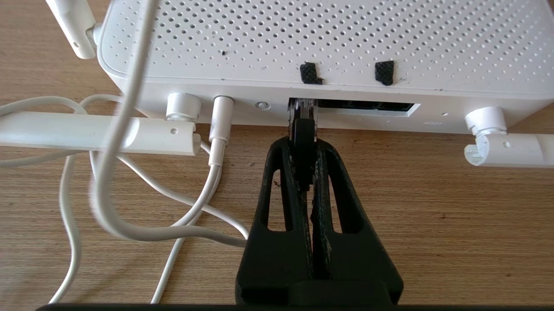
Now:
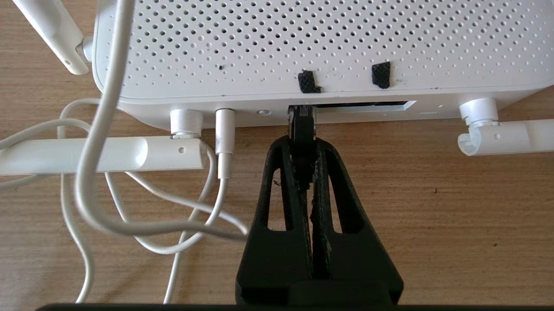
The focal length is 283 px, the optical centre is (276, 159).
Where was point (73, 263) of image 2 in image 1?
[59, 258]
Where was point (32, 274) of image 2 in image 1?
[14, 268]
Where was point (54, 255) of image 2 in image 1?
[40, 248]
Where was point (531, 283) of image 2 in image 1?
out of view
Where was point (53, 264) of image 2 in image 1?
[37, 258]
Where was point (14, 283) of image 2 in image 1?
out of view
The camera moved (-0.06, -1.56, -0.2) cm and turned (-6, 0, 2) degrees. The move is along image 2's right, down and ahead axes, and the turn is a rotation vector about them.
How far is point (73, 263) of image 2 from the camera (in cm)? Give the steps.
Match in image 1: (59, 258)
Lens distortion: small
Corrected for the turn = (59, 258) rotated by (6, 0, -2) degrees = (69, 233)
Shift in y = 233 - 263 = -30 px
Pixels from centre = 233 - 159 = 74 px
Depth = (focal length * move down - pixels from centre * move ahead) / shift = (283 * (-1.56) - 74 * (-0.2)) / (-30) = (-441.48 - (-14.8)) / (-30) = -426.68 / (-30) = 14.2 cm
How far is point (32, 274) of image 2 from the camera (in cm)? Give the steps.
Match in image 1: (14, 268)
Lens distortion: small
Corrected for the turn = (14, 268) rotated by (6, 0, -2) degrees = (27, 244)
Shift in y = 244 - 274 = -30 px
Pixels from centre = 244 - 159 = 85 px
Depth = (focal length * move down - pixels from centre * move ahead) / shift = (283 * (-1.56) - 85 * (-0.2)) / (-30) = (-441.48 - (-17)) / (-30) = -424.48 / (-30) = 14.1 cm
